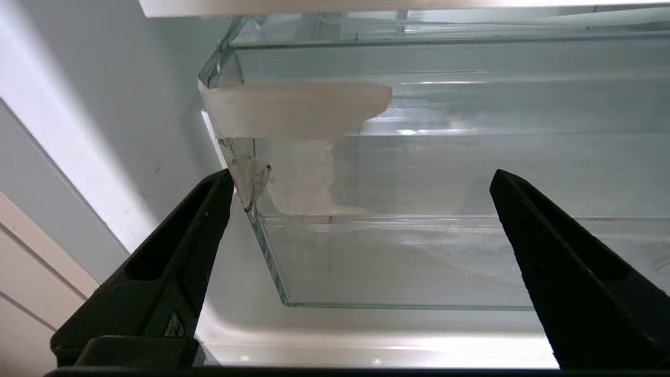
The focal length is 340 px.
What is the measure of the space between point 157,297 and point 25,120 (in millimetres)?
73

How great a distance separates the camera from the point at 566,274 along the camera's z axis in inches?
3.03

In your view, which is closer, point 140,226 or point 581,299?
point 581,299

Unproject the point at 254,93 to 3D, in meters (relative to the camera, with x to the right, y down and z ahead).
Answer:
(-0.025, -0.030, 0.104)

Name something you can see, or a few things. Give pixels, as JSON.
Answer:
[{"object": "clear tray", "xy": [398, 262]}]

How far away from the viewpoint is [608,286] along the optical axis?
0.07 metres

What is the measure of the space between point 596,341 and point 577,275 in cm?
1.3

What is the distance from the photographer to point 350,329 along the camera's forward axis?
19.7 centimetres

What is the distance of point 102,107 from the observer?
4.13 inches

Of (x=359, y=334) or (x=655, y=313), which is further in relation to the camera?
(x=359, y=334)

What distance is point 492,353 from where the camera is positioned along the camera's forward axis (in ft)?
0.63

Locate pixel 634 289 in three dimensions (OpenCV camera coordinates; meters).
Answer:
(0.061, 0.020, 0.068)

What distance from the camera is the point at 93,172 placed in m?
0.11

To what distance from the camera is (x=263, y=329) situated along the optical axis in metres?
0.20

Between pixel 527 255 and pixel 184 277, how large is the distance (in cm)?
9.0

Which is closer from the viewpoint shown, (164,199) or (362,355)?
(164,199)

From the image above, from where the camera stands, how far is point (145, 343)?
56 mm
